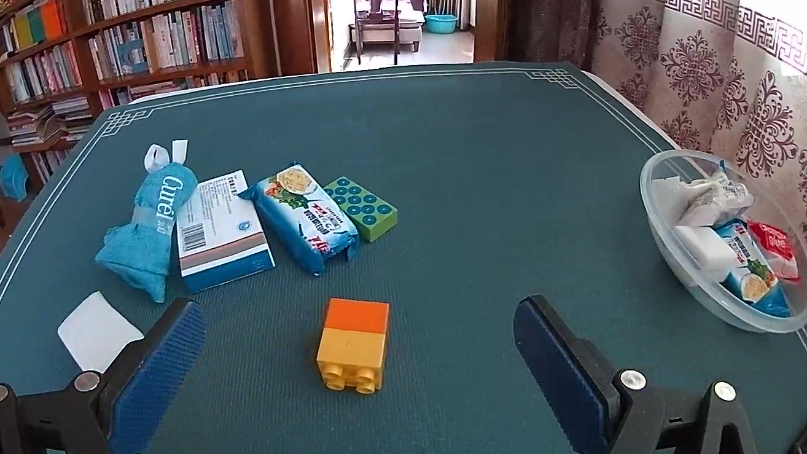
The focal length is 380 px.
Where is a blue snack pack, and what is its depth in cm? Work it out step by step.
Pixel: (307, 222)
Endpoints: (282, 238), (331, 198)
Span in pixels = sqrt((331 - 282)^2 + (238 - 198)^2) = 63 px
Actual span: about 4.6 cm
Distance from the camera = focal length * actual span / span in pixels = 380 * 4.6 / 63 = 27.7 cm
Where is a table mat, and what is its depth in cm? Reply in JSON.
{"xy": [483, 188], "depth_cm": 31.4}
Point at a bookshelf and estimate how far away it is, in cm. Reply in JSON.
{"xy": [145, 23], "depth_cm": 111.7}
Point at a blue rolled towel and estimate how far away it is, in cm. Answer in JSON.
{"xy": [151, 225], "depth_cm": 23.2}
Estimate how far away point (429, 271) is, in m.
0.249
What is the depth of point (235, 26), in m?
1.155
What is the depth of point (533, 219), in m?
0.281
